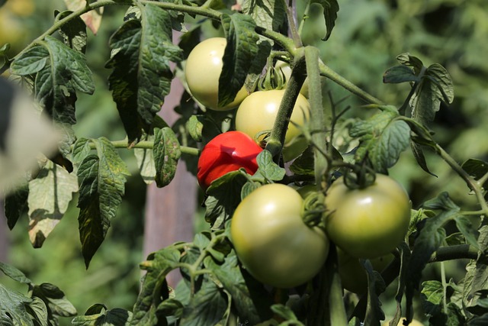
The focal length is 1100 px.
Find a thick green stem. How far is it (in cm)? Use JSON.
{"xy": [317, 115], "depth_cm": 74.4}
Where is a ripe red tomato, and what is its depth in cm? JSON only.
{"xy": [226, 156], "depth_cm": 89.4}
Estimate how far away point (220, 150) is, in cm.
90.1
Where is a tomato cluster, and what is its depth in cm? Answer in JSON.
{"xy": [281, 204], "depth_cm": 71.4}
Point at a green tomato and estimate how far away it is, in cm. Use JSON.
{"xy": [277, 237], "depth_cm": 70.8}
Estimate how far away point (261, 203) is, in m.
0.719
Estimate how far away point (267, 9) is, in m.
0.981
